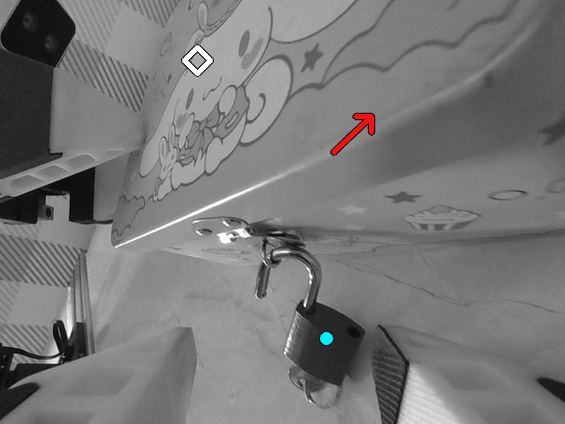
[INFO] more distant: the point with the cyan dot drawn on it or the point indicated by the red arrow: the point with the cyan dot drawn on it
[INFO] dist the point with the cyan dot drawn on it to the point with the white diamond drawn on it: 109 millimeters
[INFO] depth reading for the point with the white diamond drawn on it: 126 millimeters
